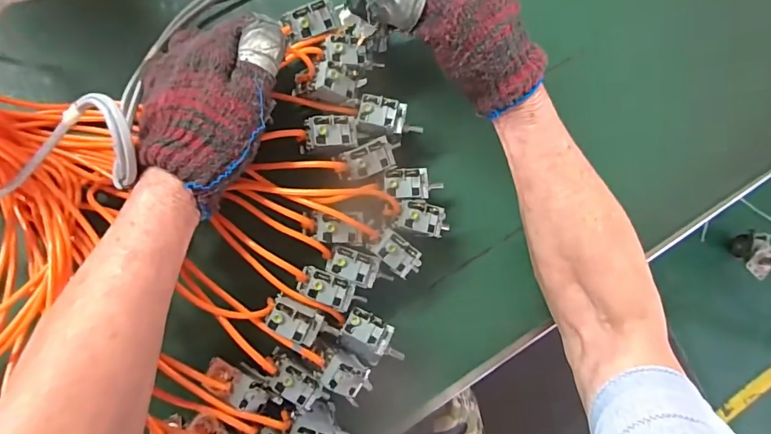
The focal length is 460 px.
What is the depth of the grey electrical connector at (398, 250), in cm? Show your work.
Edge pixels: (379, 236), (418, 272)
Real size ≈ 4.1 cm
Size in pixels = √((418 − 379)² + (272 − 236)²) = 53 px
Distance = focal length × real size / size in pixels = 460 × 4.1 / 53 = 35.6 cm
